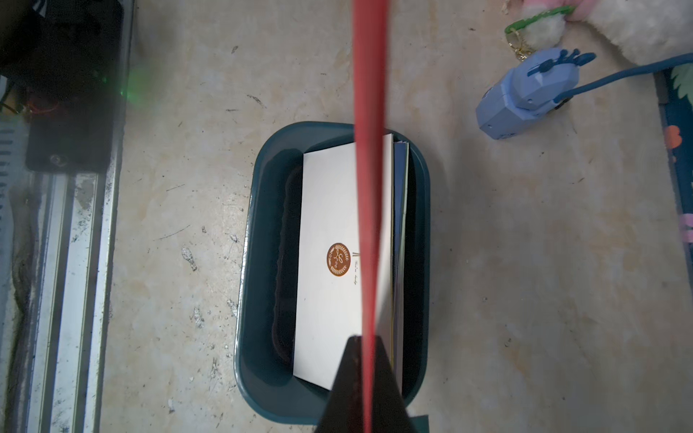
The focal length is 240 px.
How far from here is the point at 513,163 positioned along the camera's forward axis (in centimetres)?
32.0

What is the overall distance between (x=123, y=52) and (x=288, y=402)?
0.406 meters

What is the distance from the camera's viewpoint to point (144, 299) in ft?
0.863

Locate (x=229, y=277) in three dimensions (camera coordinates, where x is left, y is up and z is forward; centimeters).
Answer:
(14.2, -6.9, 27.3)

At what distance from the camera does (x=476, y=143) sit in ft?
1.044

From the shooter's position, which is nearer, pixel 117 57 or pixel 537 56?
pixel 537 56

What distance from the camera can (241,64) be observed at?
11.91 inches

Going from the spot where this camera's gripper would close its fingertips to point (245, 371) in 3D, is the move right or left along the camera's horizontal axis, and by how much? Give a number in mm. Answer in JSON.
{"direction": "left", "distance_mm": 94}

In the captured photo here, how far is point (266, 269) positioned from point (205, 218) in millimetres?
99

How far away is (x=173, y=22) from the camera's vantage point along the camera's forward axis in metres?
0.300

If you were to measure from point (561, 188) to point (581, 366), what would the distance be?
20.8 centimetres

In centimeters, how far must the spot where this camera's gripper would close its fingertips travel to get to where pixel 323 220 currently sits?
15.1

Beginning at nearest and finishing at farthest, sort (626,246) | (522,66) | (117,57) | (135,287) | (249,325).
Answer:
(249,325) → (522,66) → (135,287) → (117,57) → (626,246)

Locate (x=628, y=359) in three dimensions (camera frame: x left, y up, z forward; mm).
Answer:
(-342, -174, 303)

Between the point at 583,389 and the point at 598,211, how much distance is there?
0.687 ft

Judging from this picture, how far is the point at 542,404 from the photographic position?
0.286m

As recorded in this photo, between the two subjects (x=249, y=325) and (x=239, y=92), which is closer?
(x=249, y=325)

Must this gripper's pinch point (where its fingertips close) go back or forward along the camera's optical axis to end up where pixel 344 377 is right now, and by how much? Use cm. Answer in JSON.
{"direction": "back", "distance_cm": 2.1}

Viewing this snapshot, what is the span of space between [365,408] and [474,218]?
28.7cm

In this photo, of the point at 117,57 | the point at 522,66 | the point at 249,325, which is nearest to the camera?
the point at 249,325

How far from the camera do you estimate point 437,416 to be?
274 millimetres

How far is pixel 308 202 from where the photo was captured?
25.1cm

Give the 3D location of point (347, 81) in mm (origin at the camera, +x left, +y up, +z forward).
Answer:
(10, 158, 313)

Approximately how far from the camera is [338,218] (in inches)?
8.93

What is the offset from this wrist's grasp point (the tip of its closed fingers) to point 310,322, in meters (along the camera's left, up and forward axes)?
(0.044, -0.050, 0.142)

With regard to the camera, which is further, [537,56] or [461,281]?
[461,281]

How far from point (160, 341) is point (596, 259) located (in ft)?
1.739
